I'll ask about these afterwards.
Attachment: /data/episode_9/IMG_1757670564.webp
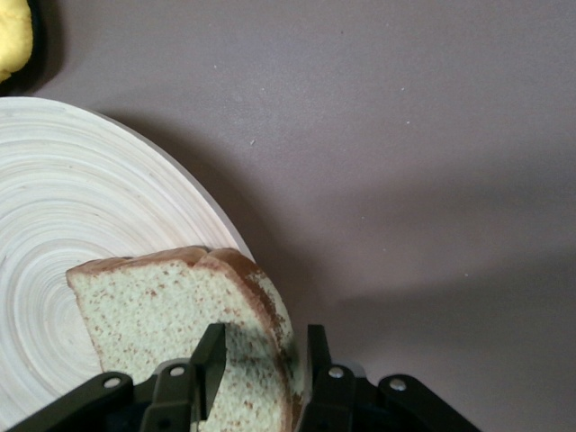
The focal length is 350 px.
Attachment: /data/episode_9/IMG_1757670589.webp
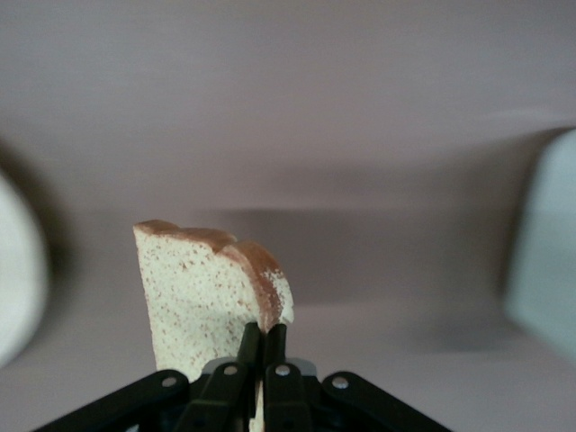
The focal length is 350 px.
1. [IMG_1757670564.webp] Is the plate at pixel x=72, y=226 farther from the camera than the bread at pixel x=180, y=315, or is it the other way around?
plate
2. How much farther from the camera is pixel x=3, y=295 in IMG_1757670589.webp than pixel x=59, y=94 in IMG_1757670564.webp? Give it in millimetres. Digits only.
103
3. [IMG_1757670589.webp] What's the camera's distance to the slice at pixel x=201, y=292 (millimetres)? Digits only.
180
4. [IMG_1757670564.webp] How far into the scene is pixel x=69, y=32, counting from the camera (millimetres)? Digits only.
216
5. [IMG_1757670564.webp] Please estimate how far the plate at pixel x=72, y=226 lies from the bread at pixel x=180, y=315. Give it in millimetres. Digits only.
105
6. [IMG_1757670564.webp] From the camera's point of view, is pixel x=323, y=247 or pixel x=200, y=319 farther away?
pixel x=323, y=247
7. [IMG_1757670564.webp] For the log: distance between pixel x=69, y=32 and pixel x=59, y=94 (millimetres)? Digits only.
39
